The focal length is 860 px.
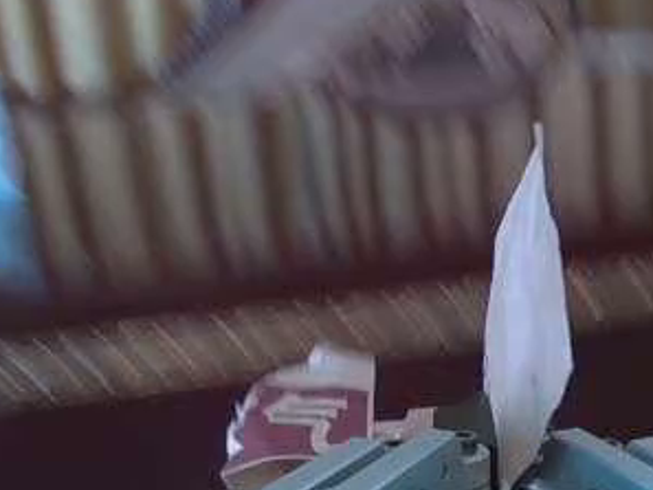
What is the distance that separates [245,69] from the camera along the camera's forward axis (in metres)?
1.85

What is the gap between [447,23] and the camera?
160.1 cm

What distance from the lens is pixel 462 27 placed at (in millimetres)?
1598

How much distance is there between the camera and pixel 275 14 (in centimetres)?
184.4

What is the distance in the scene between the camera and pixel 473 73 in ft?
5.25
